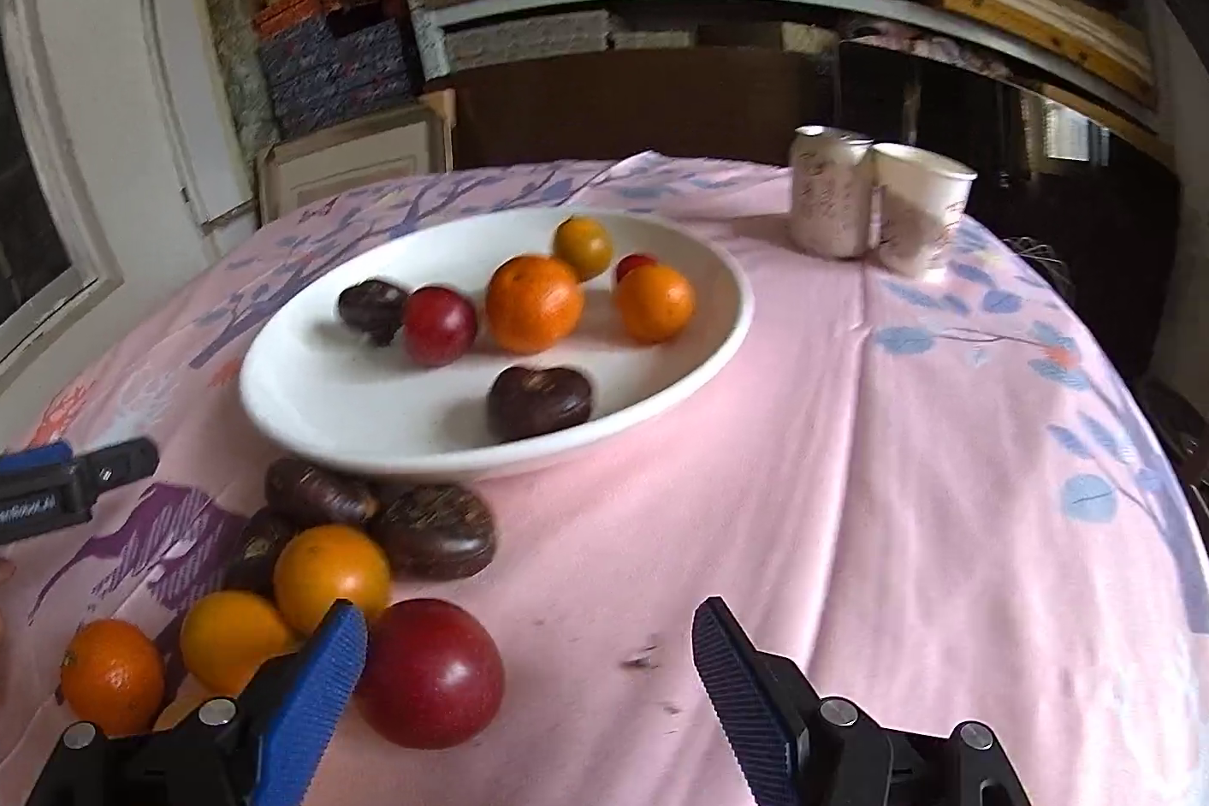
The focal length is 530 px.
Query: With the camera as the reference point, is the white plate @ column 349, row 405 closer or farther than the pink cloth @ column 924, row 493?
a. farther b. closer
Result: a. farther
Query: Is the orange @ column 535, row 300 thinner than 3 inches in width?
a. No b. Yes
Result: b. Yes
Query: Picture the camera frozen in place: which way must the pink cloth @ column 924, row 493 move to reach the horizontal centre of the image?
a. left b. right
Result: a. left
